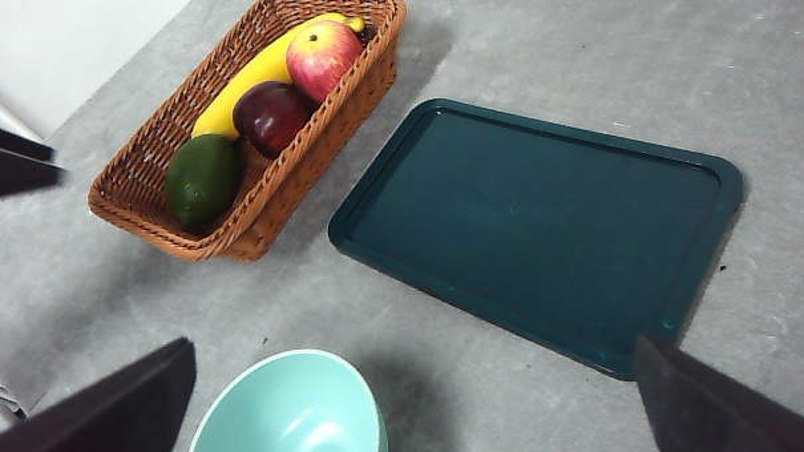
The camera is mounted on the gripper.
| distance, fingertips to the avocado @ [202, 177] | 43 cm |
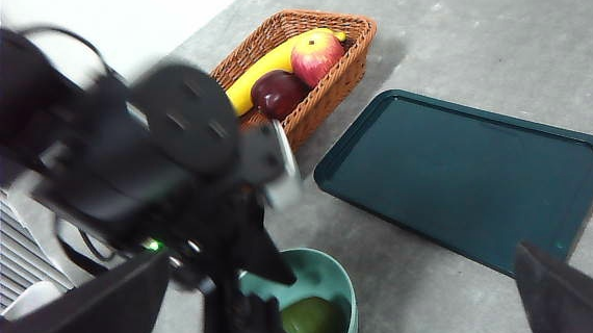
| distance, fingertips to the avocado @ [313, 325] | 26 cm |
